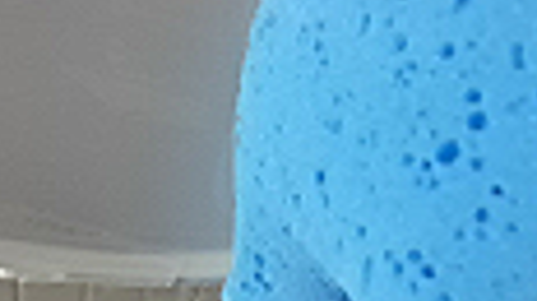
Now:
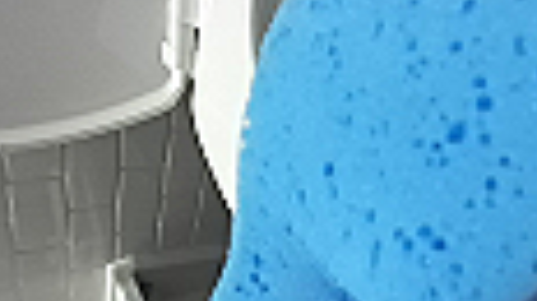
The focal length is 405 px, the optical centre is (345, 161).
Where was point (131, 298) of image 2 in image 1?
out of view
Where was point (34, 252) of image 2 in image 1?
out of view
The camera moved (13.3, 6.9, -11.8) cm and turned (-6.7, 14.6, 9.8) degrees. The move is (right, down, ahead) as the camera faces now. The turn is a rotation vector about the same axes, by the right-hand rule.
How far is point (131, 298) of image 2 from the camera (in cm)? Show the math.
Match in image 1: out of view, so can't triangulate
Estimated depth ≈ 77.7 cm
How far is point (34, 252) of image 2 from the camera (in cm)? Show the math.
Match in image 1: out of view, so can't triangulate
Estimated depth ≈ 70.7 cm
